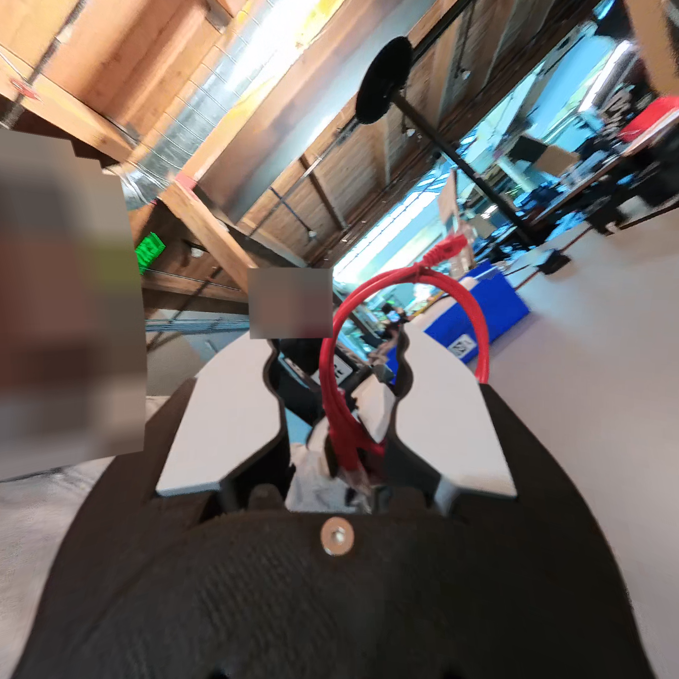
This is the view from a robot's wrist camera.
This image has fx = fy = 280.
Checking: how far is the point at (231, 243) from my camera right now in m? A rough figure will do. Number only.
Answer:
2.3
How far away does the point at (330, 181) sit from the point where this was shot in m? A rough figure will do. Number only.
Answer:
4.9
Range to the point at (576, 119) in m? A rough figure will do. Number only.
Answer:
1.7
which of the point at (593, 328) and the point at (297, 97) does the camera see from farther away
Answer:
point at (297, 97)
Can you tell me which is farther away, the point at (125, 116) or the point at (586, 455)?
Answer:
point at (125, 116)
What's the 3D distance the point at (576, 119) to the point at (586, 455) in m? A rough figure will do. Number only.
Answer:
2.4
